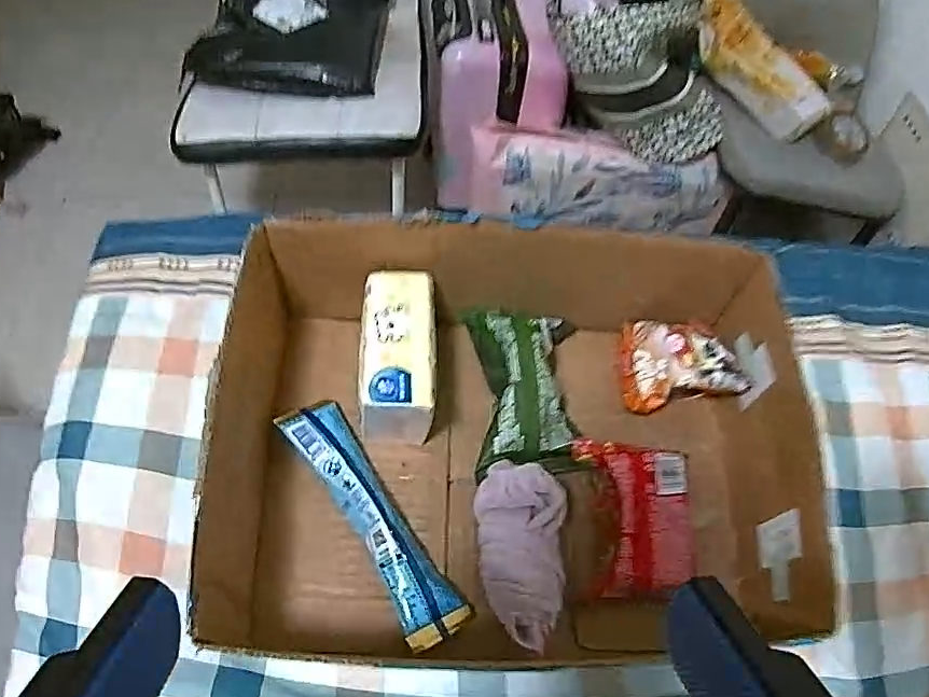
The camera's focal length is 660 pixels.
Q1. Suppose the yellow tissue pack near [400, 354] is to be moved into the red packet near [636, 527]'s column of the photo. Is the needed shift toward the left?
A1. no

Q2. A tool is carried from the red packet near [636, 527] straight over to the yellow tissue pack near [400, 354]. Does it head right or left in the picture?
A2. left

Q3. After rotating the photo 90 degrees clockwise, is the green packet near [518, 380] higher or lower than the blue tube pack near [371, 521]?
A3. lower

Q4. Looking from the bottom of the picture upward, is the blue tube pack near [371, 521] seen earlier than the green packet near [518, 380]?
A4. yes

